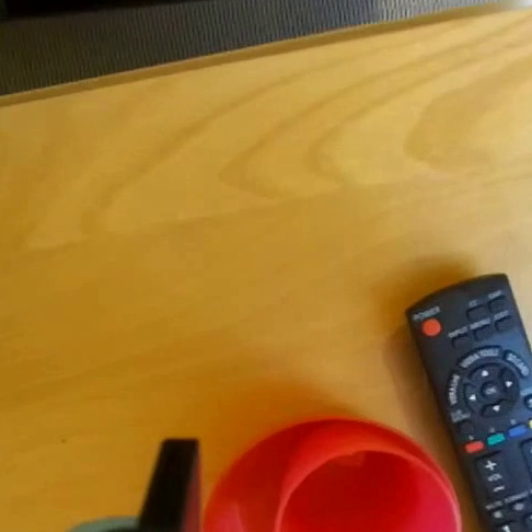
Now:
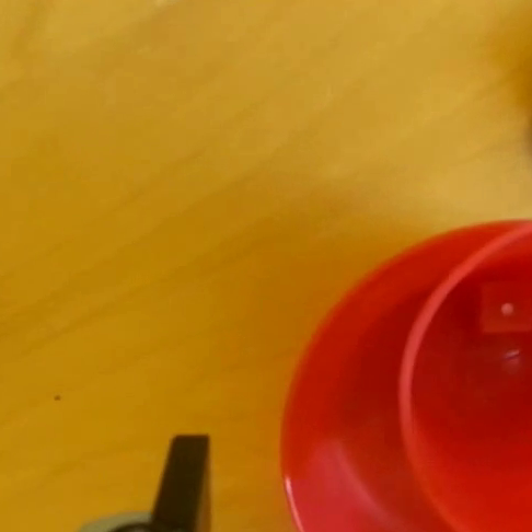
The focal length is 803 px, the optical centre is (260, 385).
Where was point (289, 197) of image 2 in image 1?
[237, 350]
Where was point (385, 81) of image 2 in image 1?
[309, 296]
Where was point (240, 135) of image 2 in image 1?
[214, 307]
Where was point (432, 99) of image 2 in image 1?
[335, 313]
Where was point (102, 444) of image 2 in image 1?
[86, 475]
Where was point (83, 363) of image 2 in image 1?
[85, 423]
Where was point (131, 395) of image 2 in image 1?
[112, 449]
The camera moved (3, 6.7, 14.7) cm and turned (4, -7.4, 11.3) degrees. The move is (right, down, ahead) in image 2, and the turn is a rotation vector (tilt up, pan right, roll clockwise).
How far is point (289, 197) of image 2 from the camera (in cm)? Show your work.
In image 1: (237, 350)
Lens distortion: small
Without the rotation = (237, 350) rotated by (-4, 7.4, -11.3) degrees = (339, 401)
Disparity in y = 401 − 197 = 204 px
Pixels from centre = 401 − 385 = 16 px
Depth = (focal length × move down − pixels from centre × move ahead) / disparity = (803 × 6.7 − 16 × 14.7) / 204 = (5380.1 − 235.2) / 204 = 5144.9 / 204 = 25.2 cm
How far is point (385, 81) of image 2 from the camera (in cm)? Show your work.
In image 1: (309, 296)
Lens distortion: small
Without the rotation = (309, 296) rotated by (-4, 7.4, -11.3) degrees = (400, 333)
Disparity in y = 333 − 81 = 252 px
Pixels from centre = 333 − 385 = -52 px
Depth = (focal length × move down − pixels from centre × move ahead) / disparity = (803 × 6.7 − (-52) × 14.7) / 252 = (5380.1 − (-764.4)) / 252 = 6144.5 / 252 = 24.4 cm
